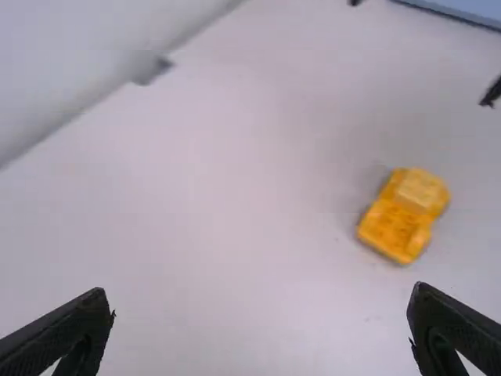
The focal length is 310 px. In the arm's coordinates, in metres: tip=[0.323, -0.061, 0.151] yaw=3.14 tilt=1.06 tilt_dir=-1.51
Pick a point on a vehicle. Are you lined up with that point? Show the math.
Vehicle: pixel (400, 215)
Where the gripper would land, going straight down: (286, 361)
Gap right in the picture ≈ 0.116 m
Gap up in the picture ≈ 0.117 m
Picture right, in the arm's axes = (cos(yaw), sin(yaw)) = (cos(3.14), sin(3.14)) = (-1.000, 0.002)
Picture up, in the arm's axes = (-sin(yaw), cos(yaw)) = (-0.002, -1.000)
Move = gap right · picture right + gap up · picture up = 0.116 · (-1.000, 0.002) + 0.117 · (-0.002, -1.000) = (-0.116, -0.117) m
Target = tip + move = (0.323, -0.061) + (-0.116, -0.117) = (0.207, -0.178) m
Length of the move = √((-0.116)² + (-0.117)²) = 0.165 m
Lined up (within 0.02 m)? 0.165 ≥ 0.02, so no
